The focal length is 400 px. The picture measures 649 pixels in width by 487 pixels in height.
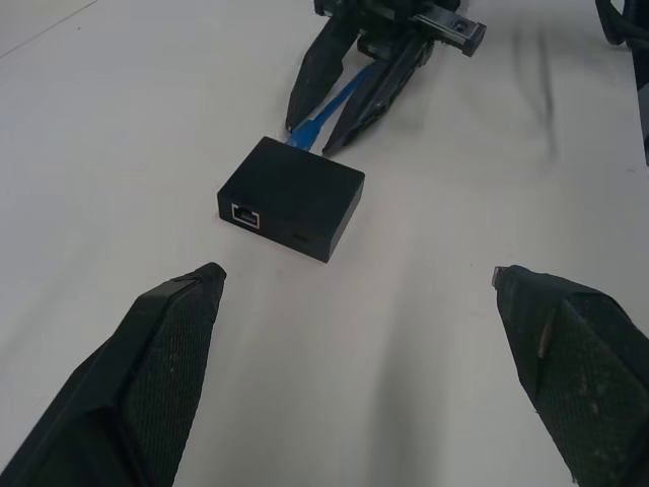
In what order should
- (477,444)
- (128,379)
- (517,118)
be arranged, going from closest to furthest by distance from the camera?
(128,379)
(477,444)
(517,118)

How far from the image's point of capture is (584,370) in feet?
0.22

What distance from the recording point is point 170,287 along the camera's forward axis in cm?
8.0

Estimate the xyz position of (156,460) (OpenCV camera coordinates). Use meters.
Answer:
(-0.028, 0.035, 0.065)

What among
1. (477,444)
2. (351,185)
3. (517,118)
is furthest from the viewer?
(517,118)

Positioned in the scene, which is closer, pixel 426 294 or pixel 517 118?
pixel 426 294

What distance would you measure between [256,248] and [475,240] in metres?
0.11

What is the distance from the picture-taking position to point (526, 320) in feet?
0.27

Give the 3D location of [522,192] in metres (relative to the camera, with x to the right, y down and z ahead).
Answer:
(0.110, -0.029, 0.221)

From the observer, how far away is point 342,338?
164mm

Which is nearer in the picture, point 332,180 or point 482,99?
point 332,180

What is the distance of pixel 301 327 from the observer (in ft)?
0.54

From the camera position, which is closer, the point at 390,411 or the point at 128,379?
the point at 128,379

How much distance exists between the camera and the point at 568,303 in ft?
0.23

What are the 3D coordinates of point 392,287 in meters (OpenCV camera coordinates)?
(0.031, 0.019, 0.180)

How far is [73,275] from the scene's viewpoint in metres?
0.17

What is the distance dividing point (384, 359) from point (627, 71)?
1.024 ft

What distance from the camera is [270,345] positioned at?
0.16m

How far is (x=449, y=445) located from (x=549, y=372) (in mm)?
84

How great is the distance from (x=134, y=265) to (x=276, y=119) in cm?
11.3

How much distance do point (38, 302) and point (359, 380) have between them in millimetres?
132

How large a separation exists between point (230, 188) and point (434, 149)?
0.12 metres

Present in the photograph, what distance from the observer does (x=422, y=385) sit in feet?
0.51
